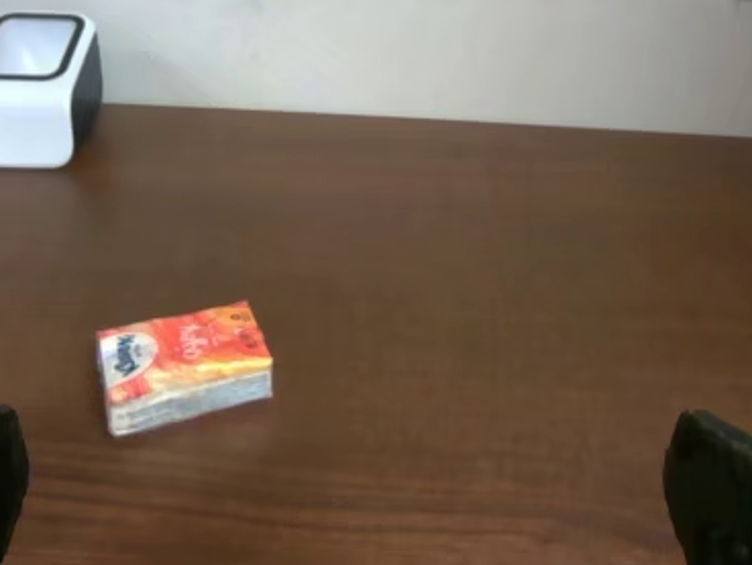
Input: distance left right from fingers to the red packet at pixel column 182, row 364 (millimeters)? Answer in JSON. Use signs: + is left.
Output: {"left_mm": 73}
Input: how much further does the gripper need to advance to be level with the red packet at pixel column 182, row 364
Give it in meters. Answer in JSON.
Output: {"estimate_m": 0.168}
